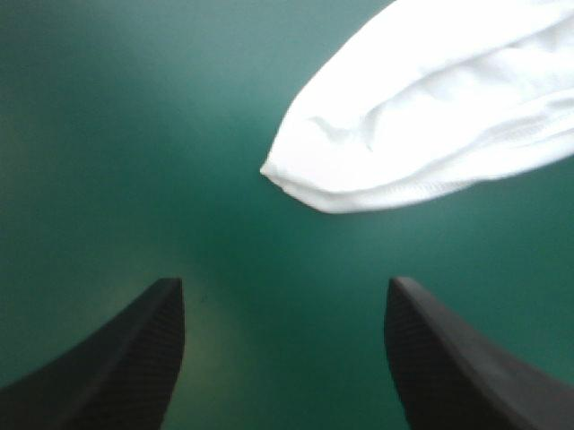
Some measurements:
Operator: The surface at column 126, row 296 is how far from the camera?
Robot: 9 in.
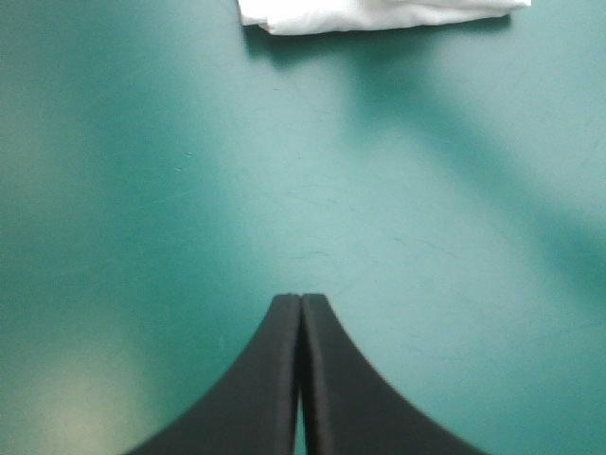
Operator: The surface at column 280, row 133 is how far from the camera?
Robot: 13 in.
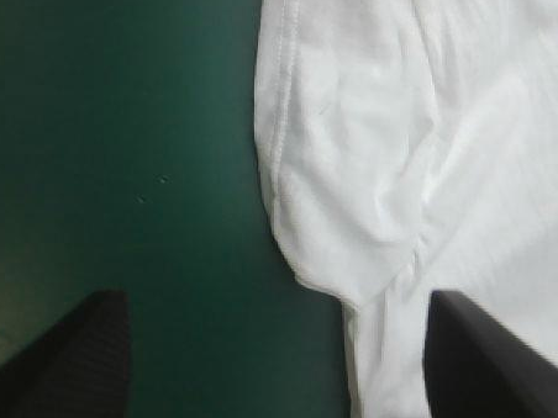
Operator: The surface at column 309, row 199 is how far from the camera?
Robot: 10 in.
